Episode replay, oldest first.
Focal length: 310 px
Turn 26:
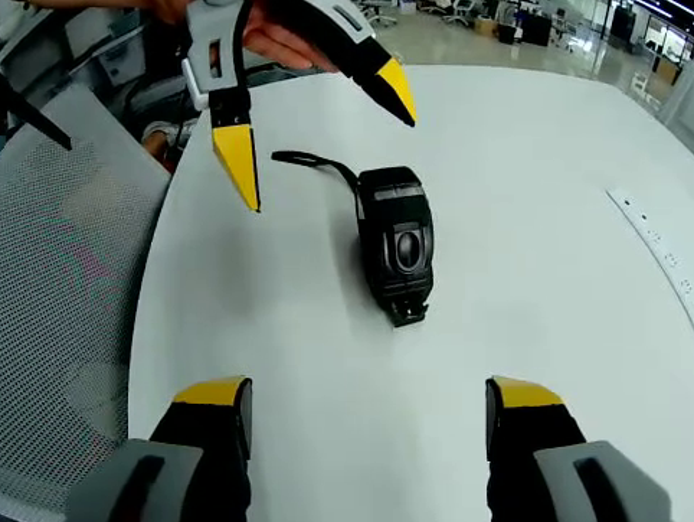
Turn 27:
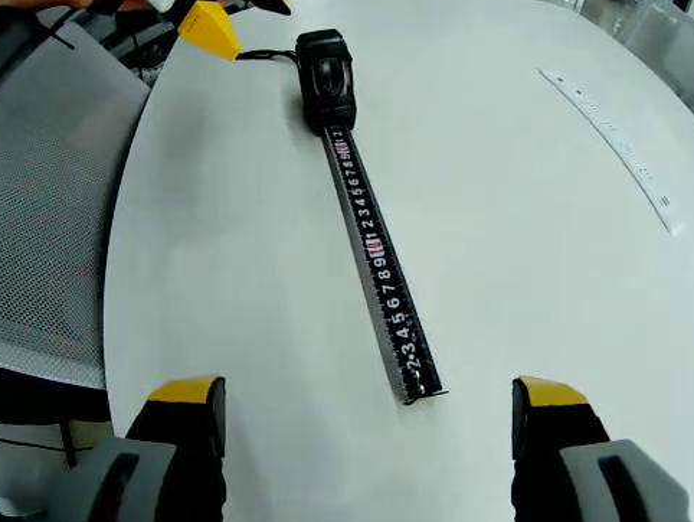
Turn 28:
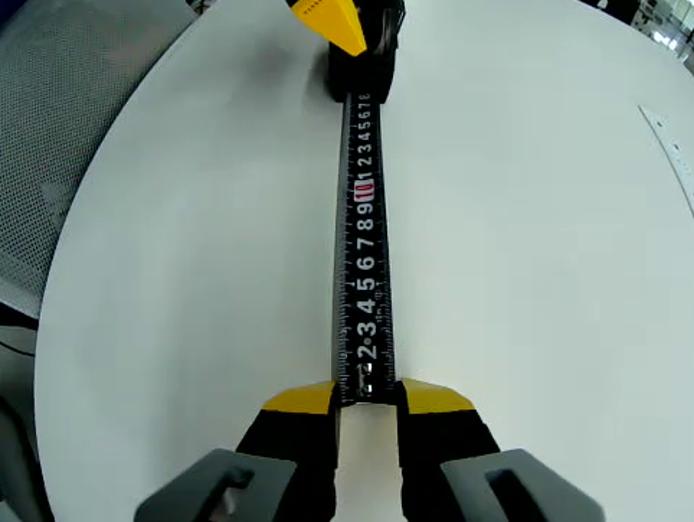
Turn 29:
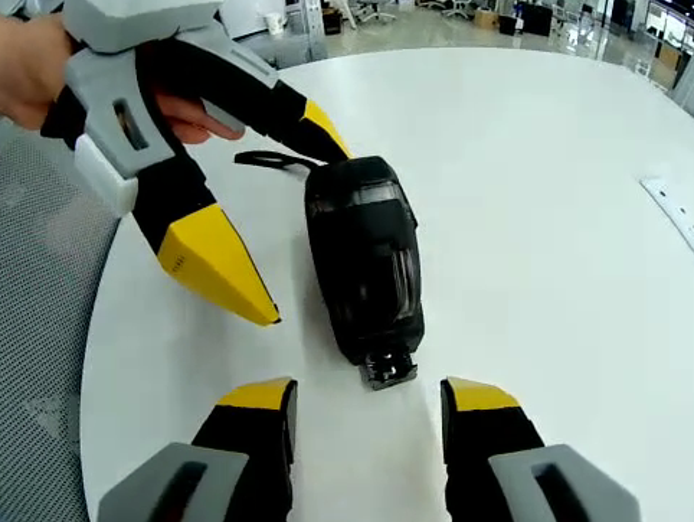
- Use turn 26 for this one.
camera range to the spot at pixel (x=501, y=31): 3.018 metres
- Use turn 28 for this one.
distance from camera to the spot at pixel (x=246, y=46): 0.239 metres
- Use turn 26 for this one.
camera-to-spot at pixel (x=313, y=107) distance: 0.431 metres
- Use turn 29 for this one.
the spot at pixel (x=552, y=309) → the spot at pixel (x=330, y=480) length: 0.164 metres
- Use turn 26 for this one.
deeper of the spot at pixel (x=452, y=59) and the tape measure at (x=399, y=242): the spot at pixel (x=452, y=59)
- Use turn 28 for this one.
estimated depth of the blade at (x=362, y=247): 0.138 metres
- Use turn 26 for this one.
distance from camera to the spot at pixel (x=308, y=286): 0.248 metres
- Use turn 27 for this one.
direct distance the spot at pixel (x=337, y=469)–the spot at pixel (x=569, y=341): 0.183 metres
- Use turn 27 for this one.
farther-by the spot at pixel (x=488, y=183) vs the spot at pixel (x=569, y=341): 0.058 metres
